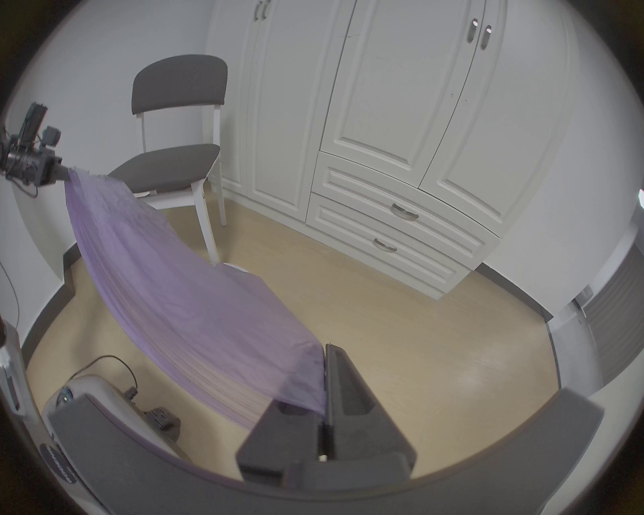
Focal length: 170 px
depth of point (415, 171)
around 0.520 metres
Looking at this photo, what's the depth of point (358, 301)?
around 0.710 metres
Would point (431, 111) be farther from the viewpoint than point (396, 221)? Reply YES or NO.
NO
